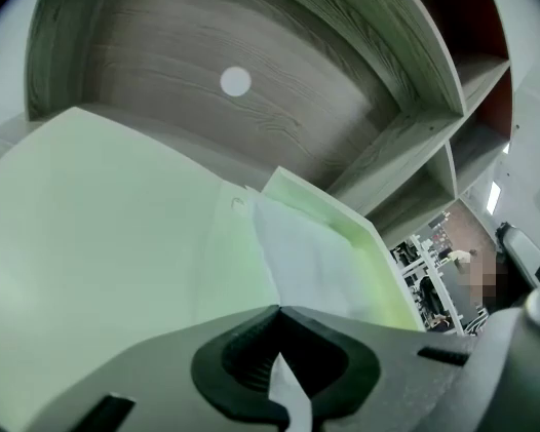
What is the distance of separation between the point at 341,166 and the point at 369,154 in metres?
0.07

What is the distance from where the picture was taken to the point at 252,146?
30.7 cm

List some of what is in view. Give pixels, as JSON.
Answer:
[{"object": "sheet", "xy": [306, 265]}]

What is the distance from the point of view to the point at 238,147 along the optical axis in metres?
0.31

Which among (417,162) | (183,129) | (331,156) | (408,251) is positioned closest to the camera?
(417,162)

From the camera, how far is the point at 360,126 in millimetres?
281

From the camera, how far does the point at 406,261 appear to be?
2373 millimetres

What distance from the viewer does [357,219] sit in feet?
0.80

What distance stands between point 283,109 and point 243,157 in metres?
0.12

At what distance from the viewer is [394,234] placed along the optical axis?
41.1 cm

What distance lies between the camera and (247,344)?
6.4cm

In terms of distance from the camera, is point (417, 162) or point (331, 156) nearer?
point (417, 162)

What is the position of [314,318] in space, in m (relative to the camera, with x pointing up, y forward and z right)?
(-0.061, 0.078, 0.026)

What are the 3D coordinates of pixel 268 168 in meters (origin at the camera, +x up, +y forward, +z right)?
(0.104, 0.336, -0.004)

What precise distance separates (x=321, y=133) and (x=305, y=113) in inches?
2.18

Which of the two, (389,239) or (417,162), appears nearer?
(417,162)

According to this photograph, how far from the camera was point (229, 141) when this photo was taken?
0.29m

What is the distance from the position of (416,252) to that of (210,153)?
3.38m
